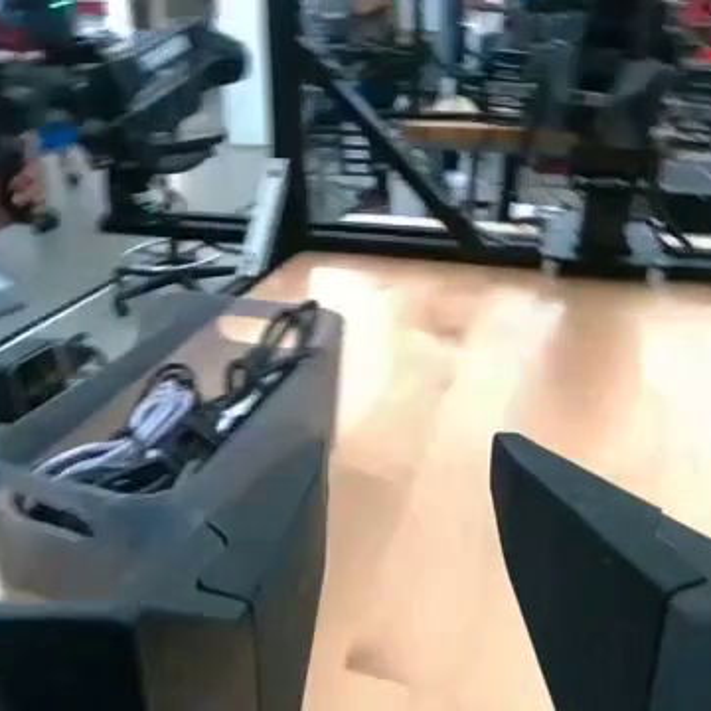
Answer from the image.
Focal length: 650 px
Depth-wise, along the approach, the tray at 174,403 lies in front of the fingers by 24.8 cm.
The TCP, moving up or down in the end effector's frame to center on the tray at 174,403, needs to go 10.2 cm down.
